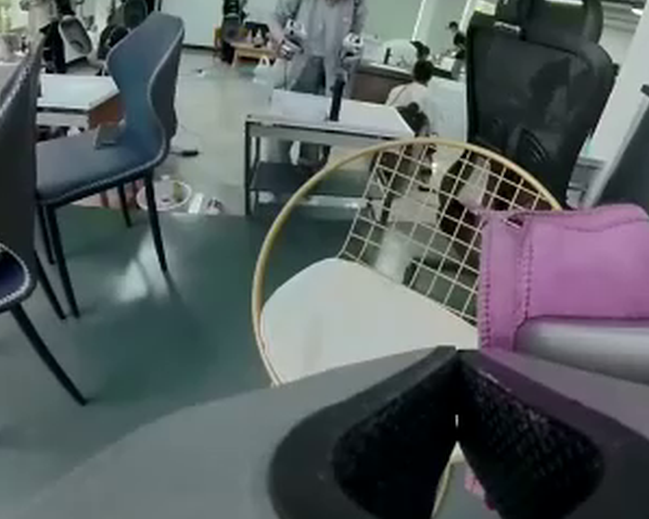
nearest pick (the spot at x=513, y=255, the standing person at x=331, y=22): The spot at x=513, y=255
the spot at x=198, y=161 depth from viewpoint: 2.389 m
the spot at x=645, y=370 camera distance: 0.061 m
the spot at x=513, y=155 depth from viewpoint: 0.731 m
